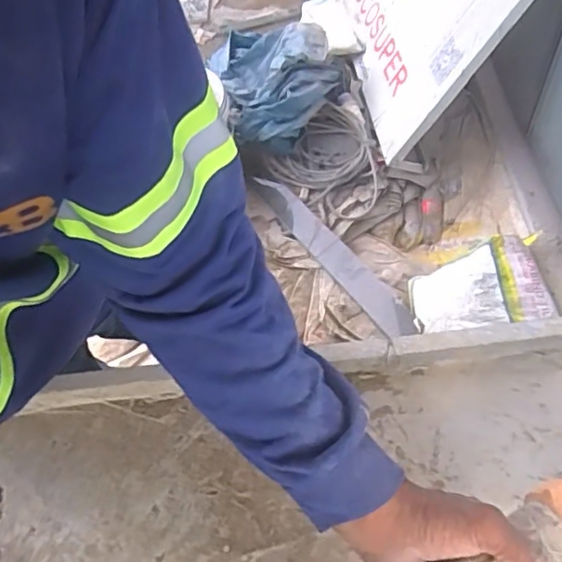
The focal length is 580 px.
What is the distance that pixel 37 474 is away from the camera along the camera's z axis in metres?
0.58

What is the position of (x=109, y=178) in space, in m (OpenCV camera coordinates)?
(-0.084, -0.053, 0.287)

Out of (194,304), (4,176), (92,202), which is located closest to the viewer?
(4,176)

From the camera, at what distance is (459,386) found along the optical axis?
0.57 meters

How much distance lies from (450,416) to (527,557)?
0.18m

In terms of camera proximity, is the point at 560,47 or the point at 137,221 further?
the point at 560,47

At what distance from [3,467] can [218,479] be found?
20.8 centimetres

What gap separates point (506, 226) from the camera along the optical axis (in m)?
1.50

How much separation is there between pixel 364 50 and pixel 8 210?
163.0 centimetres

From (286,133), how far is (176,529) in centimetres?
117.2

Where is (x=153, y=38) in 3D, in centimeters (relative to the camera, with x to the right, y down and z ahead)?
(-6.2, -12.1, 27.3)

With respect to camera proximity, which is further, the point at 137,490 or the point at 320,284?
the point at 320,284

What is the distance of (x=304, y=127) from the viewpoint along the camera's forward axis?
1521 mm

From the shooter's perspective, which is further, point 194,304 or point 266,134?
point 266,134

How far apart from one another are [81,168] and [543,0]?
4.635 ft

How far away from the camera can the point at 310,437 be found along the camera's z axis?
406mm

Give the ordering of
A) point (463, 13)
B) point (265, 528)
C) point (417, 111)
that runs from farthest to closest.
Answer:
point (417, 111), point (463, 13), point (265, 528)

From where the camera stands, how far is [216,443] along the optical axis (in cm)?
57.7

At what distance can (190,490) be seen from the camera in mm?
559

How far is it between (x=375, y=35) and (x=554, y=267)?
882 mm

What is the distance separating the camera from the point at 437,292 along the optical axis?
1335 mm

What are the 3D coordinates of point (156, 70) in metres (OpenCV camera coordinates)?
(-0.062, -0.108, 0.282)

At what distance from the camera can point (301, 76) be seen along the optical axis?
1.54 m
